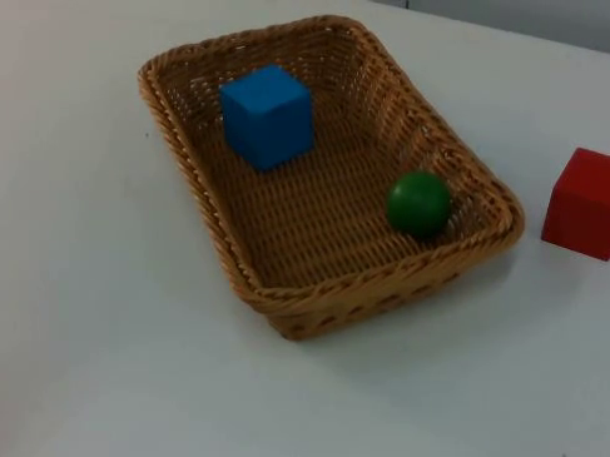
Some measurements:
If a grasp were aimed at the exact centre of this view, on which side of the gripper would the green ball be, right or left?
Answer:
right
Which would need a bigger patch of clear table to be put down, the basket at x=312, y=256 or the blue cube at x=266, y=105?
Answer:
the basket
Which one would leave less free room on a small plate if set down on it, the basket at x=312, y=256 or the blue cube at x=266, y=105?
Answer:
the basket
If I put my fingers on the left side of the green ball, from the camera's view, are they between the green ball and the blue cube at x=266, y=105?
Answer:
yes
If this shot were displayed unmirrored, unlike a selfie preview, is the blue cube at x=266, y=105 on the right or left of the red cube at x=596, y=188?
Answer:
left
